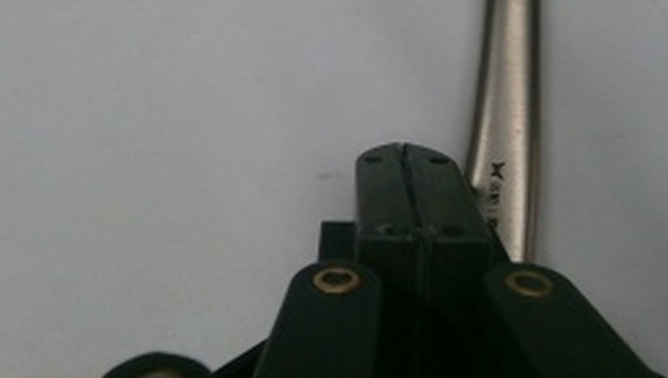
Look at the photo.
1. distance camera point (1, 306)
11.7cm
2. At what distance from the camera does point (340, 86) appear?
11.8cm
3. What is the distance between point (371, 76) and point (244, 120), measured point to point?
2.8cm
